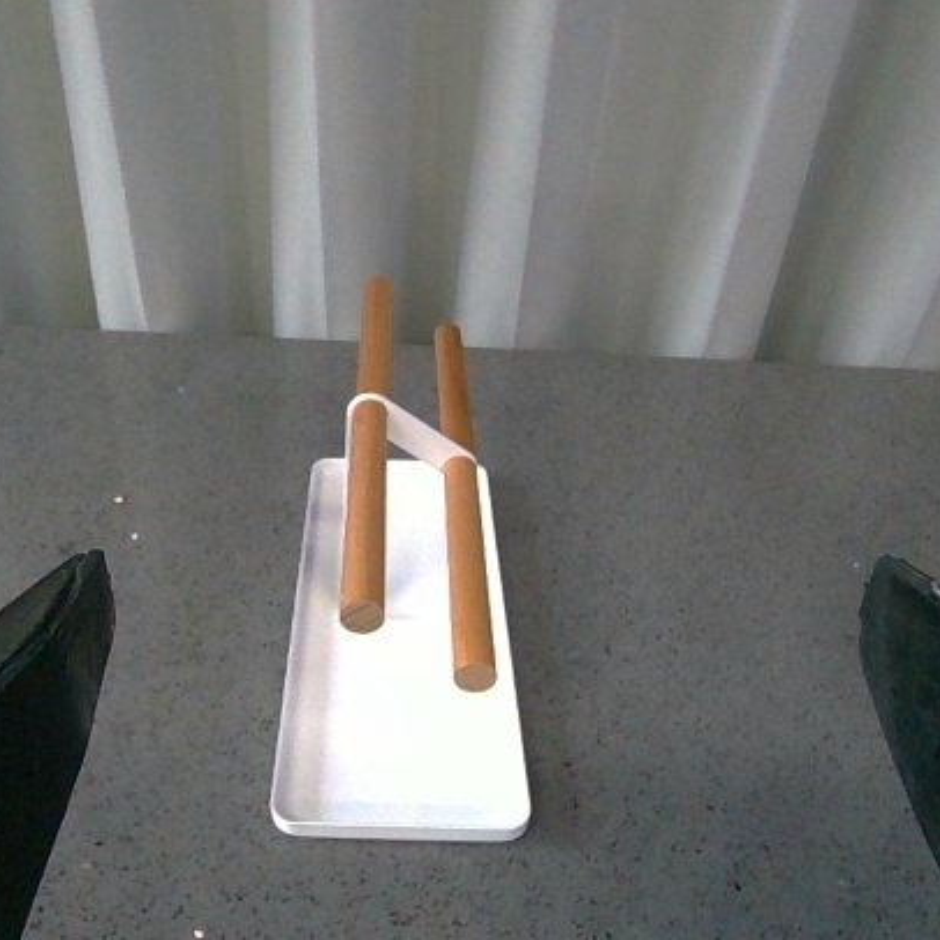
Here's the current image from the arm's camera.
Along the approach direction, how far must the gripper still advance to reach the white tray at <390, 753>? Close to 192 millimeters.
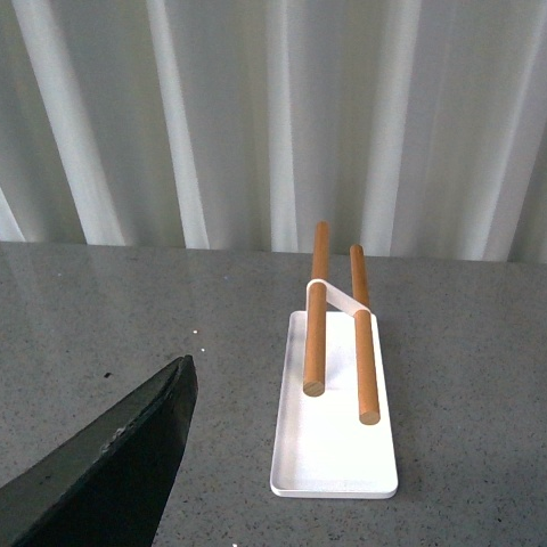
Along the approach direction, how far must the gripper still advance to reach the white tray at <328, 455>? Close to 193 millimeters.
